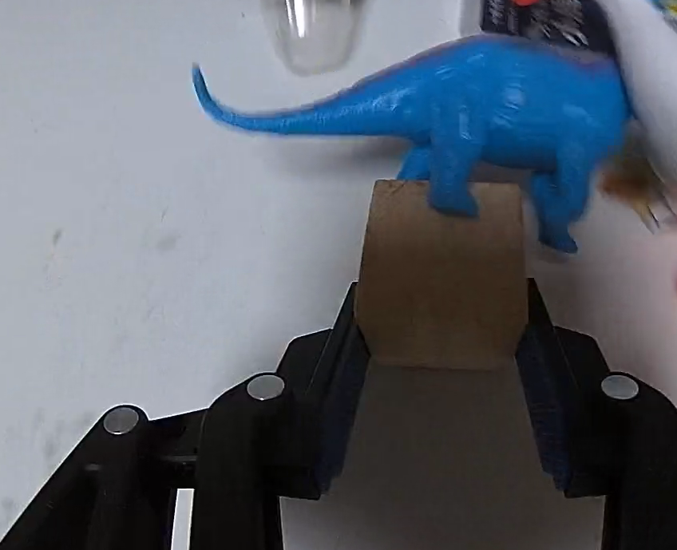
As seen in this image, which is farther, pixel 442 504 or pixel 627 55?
pixel 442 504

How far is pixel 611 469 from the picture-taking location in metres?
0.064

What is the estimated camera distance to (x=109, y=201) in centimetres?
16.2

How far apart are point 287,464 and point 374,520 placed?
0.067m

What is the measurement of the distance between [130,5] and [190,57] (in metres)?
0.056

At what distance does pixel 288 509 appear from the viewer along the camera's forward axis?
0.422 feet

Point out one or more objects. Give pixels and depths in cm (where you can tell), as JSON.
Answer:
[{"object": "clear plastic cup", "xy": [306, 4]}, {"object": "white marble table", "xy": [83, 219], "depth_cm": 16.1}, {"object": "blue toy dinosaur", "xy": [482, 120], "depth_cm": 11.2}]

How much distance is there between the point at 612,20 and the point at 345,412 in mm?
118

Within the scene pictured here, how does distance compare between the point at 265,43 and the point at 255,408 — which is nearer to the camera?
the point at 255,408

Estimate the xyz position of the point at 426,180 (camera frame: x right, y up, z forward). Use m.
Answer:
(0.022, 0.023, 0.119)

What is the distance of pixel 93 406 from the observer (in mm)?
141

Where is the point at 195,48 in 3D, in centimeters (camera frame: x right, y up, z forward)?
(-6.2, 8.8, 18.0)

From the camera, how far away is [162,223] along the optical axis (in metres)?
0.158

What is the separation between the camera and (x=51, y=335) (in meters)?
0.149

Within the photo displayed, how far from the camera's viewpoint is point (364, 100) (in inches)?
4.63

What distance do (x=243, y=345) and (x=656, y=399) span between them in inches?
4.32

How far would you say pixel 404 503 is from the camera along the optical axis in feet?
0.415

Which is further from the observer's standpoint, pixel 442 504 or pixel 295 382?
pixel 442 504
